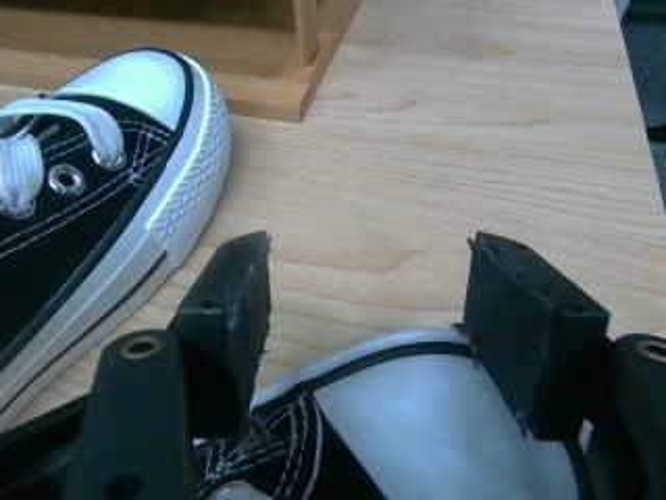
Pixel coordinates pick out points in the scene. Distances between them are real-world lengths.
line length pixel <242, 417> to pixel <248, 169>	14.3 cm.
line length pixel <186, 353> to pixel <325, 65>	21.6 cm.
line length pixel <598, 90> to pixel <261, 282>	22.6 cm.
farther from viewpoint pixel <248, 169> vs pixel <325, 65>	Pixel <325, 65>.
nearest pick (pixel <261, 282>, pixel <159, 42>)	Pixel <261, 282>.
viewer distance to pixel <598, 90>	23.5 cm.
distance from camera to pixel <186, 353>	7.2 cm.
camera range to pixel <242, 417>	7.8 cm.
